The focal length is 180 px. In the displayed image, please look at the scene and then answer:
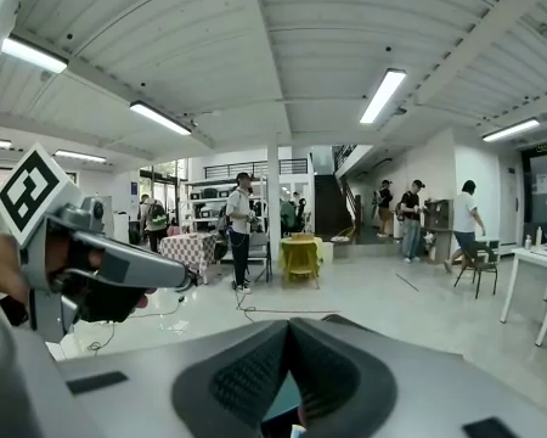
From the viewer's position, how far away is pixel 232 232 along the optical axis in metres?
2.52

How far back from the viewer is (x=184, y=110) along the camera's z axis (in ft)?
9.04

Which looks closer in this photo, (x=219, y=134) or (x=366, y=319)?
(x=366, y=319)

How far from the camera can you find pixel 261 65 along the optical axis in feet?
6.18

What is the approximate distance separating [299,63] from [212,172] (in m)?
4.52

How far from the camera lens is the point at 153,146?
415.2 centimetres

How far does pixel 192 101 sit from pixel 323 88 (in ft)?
6.60

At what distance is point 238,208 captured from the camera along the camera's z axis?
8.113ft

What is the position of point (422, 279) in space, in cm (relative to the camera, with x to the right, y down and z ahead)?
(235.1, 93.9, 229.3)

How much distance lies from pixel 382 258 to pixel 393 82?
3365 millimetres

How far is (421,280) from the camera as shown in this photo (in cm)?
225.5

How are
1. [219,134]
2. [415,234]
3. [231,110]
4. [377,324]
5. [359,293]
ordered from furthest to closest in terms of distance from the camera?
[219,134], [415,234], [231,110], [359,293], [377,324]

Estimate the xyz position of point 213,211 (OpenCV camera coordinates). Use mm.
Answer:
(-1330, -180, 3985)

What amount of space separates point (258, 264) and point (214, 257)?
1013 millimetres

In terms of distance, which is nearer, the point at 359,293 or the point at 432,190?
the point at 359,293

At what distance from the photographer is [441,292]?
1.78 meters

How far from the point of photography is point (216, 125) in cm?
351.5

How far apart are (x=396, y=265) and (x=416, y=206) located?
1320 millimetres

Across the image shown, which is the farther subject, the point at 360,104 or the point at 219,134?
the point at 219,134

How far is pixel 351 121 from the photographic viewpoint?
3.29 meters

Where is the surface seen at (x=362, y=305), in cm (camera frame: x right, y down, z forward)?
(104.3, 102.1, 187.5)

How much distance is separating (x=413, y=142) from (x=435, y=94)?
2.37 meters

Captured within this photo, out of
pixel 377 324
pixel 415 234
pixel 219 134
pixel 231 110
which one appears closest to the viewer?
pixel 377 324
